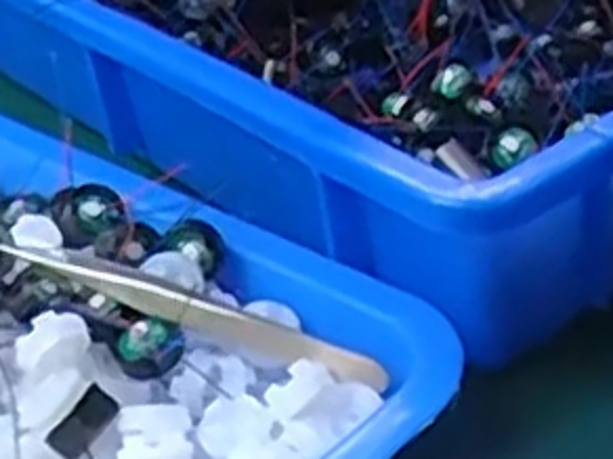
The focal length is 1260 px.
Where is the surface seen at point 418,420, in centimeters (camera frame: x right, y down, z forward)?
(3.0, 5.1, 33.7)

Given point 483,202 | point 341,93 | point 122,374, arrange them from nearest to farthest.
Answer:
point 483,202 < point 122,374 < point 341,93

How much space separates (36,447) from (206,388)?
0.168 ft

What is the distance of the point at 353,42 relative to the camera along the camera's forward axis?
1.735 ft

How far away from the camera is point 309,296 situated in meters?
0.391

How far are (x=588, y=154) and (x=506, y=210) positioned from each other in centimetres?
3.5

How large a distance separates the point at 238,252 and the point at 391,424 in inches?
3.90

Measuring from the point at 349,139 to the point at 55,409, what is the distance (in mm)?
115

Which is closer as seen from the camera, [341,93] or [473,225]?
[473,225]

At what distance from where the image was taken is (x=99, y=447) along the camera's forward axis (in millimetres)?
355

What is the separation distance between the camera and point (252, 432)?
358 mm

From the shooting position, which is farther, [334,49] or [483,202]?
[334,49]

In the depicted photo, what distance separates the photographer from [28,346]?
1.208 ft

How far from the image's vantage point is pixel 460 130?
0.436 m

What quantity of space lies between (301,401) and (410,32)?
0.232 metres

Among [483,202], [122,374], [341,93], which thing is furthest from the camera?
[341,93]

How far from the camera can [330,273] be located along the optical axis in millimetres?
393

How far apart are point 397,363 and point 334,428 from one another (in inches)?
1.08

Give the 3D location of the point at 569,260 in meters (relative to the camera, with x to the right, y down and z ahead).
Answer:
(0.080, 0.010, 0.377)

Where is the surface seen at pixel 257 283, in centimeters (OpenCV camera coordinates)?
(-1.6, 1.7, 40.3)

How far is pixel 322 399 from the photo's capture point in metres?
0.359

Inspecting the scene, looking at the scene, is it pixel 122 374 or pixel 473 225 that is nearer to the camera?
pixel 473 225

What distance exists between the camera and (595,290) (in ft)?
1.268
